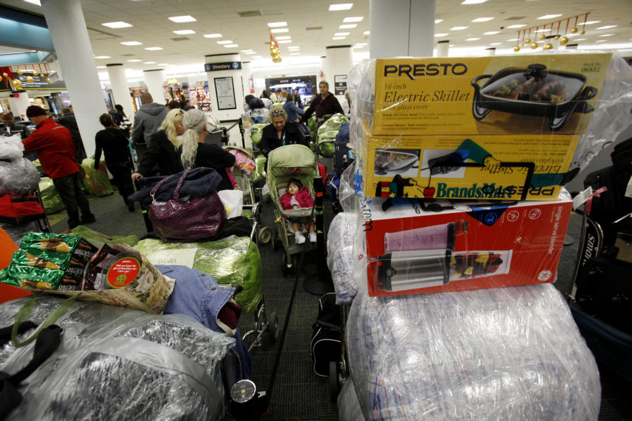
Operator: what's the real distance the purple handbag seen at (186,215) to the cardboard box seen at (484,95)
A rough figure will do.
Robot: Roughly 119 centimeters
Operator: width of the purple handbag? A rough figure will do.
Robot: Roughly 33 centimeters
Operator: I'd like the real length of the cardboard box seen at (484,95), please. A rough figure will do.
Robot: Roughly 51 centimeters
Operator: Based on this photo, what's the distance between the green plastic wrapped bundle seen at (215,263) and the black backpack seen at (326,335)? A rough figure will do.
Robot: Roughly 55 centimeters
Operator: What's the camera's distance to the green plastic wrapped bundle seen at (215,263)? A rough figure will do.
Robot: Roughly 148 centimeters
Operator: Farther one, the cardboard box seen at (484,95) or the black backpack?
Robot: The black backpack
